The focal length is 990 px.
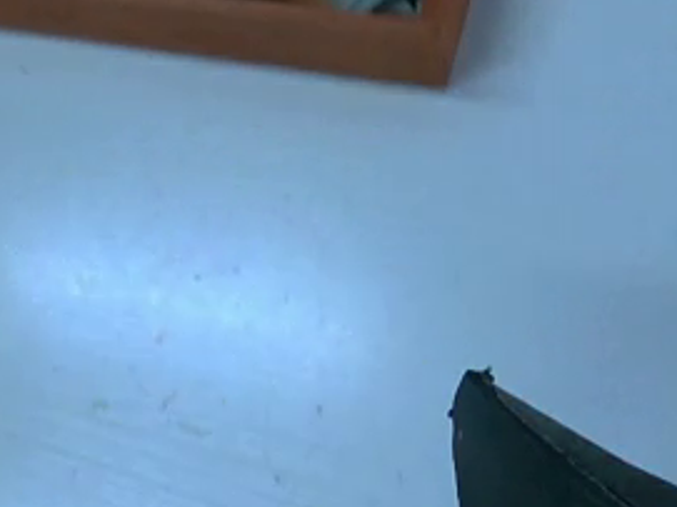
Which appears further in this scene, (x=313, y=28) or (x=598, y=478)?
(x=313, y=28)

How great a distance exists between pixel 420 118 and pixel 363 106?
0.079ft

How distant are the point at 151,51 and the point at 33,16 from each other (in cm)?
5.5

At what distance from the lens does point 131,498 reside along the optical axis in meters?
0.387

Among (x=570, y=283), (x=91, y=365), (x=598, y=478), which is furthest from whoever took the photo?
(x=91, y=365)

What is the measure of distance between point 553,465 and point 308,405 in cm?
27.5

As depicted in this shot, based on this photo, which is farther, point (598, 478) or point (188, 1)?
point (188, 1)

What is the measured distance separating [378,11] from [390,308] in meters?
0.113

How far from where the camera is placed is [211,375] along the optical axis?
39.3 centimetres

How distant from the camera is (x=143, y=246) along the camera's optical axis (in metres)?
0.412

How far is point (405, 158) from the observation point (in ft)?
1.305

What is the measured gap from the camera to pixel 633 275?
37.0 centimetres

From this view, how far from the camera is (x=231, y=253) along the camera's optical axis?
1.323 feet

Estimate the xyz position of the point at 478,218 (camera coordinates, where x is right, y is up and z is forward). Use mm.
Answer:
(52, 13, 386)

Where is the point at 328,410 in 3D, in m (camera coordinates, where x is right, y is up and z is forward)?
(-0.005, -0.061, 0.380)

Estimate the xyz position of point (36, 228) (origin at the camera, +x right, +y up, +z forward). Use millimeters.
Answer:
(-135, 11, 425)

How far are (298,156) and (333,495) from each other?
13.7 cm

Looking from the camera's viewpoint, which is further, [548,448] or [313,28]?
[313,28]

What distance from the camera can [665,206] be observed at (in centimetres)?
37.4

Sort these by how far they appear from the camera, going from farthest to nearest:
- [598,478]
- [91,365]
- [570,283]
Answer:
[91,365] → [570,283] → [598,478]

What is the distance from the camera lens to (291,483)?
14.82 inches

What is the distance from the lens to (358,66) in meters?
0.398

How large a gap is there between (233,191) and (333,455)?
11.6 cm
